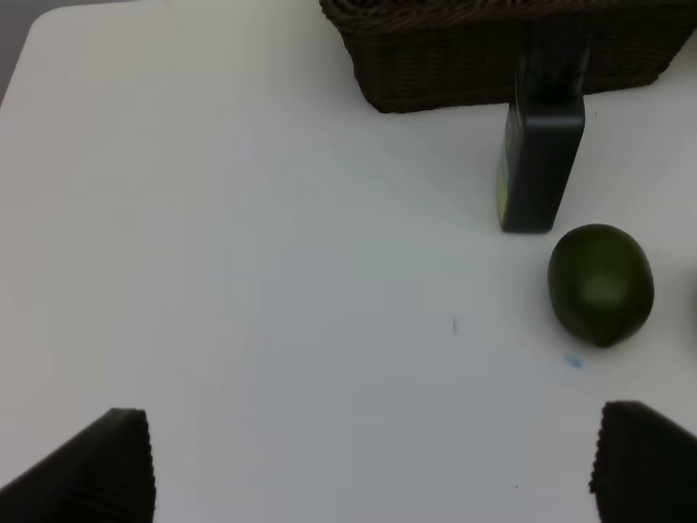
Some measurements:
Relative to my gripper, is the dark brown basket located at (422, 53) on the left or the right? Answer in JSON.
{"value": "right"}
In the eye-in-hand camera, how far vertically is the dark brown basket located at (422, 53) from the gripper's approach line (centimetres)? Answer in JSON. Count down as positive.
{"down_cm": -3.0}
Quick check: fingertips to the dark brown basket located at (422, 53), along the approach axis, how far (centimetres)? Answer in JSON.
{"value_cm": 37.8}
